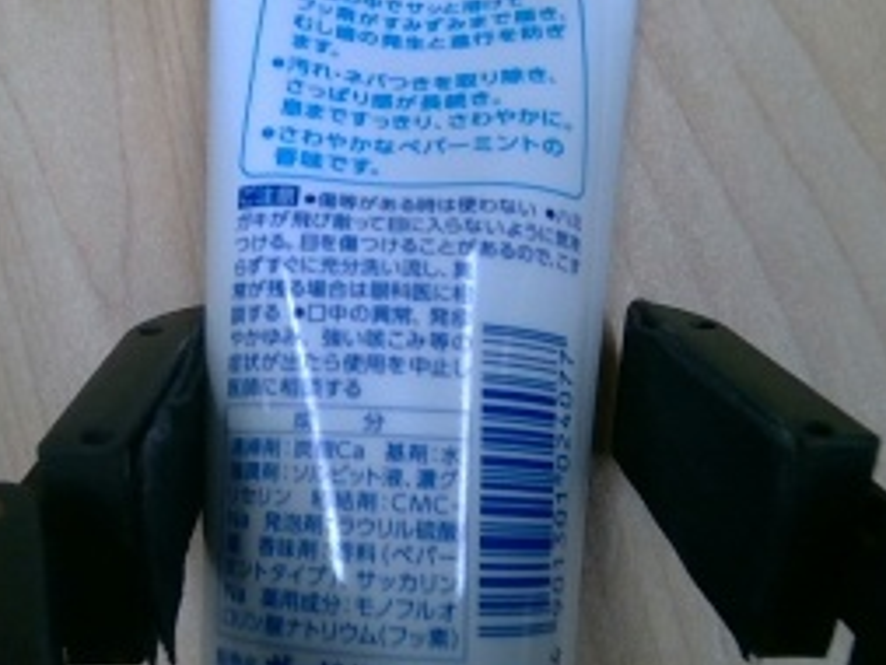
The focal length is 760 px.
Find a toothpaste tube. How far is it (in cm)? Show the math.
Location: (425, 1)
Endpoints: (208, 304), (604, 304)
Apparent size = 604 - 208 = 396 px
True size ≈ 4.1 cm
Depth = focal length * true size / apparent size = 760 * 4.1 / 396 = 7.9 cm
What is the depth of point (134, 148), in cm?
11.0
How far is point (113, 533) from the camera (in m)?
0.063
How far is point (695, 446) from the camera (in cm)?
7.5
